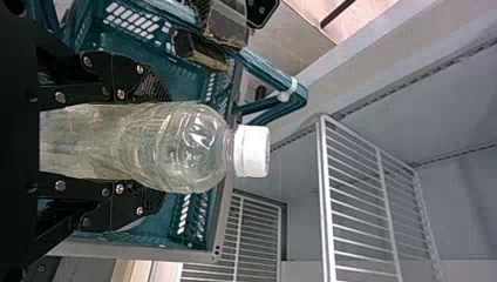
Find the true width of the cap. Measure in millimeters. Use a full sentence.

The cap is roughly 21 mm across.

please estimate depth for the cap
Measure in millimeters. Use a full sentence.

The cap sits 138 mm from the camera.

